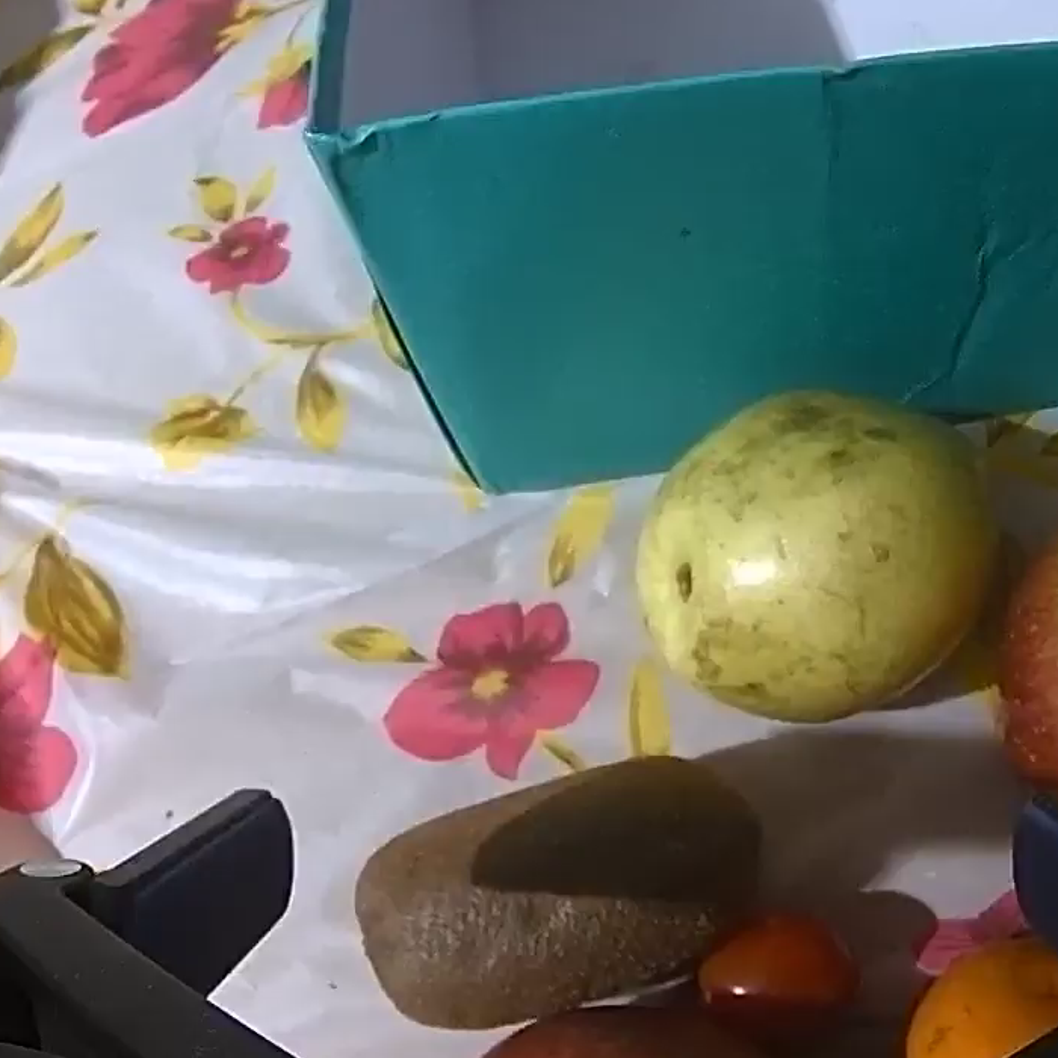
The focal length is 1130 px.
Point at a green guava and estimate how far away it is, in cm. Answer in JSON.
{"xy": [821, 550], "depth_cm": 17.6}
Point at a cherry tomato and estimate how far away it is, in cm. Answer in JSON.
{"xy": [776, 966], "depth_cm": 18.0}
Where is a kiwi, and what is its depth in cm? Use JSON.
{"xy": [556, 913], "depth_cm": 17.1}
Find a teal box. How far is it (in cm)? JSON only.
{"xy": [798, 241], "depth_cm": 18.5}
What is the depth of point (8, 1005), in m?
0.082
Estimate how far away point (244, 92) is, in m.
0.336
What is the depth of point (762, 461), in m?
0.187
